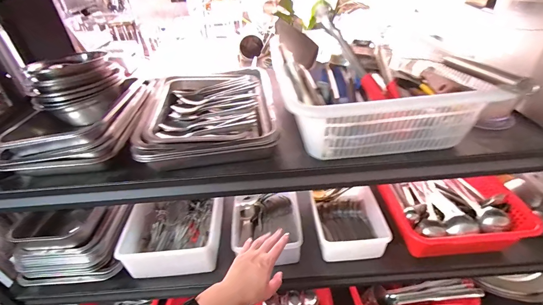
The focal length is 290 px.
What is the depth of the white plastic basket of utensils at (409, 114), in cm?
55.3
